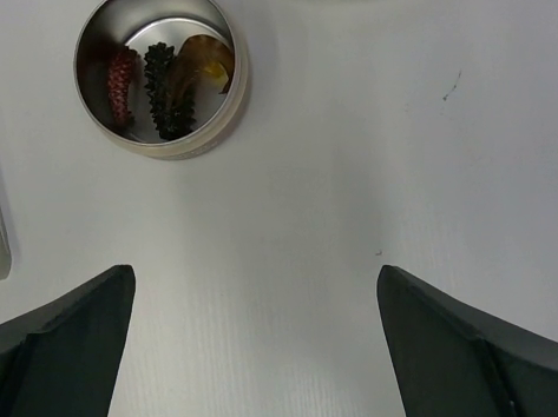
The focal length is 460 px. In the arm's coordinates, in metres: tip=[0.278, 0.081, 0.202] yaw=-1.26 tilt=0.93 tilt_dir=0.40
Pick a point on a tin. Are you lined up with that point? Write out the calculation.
Tin: at (139, 15)
Where the gripper would land if lowered vertically: (288, 257)
Error right in the picture ≈ -0.105 m
Error up in the picture ≈ 0.178 m
Picture right, in the arm's axes = (cos(yaw), sin(yaw)) = (cos(-1.26), sin(-1.26)) = (0.306, -0.952)
Picture up, in the arm's axes = (-sin(yaw), cos(yaw)) = (0.952, 0.306)
Move = error right · picture right + error up · picture up = -0.105 · (0.306, -0.952) + 0.178 · (0.952, 0.306) = (0.137, 0.154) m
Target = tip + move = (0.278, 0.081) + (0.137, 0.154) = (0.415, 0.235) m
Distance to move = √(0.137² + 0.154²) = 0.206 m
Lined up (within 0.02 m)? 0.206 ≥ 0.02, so no
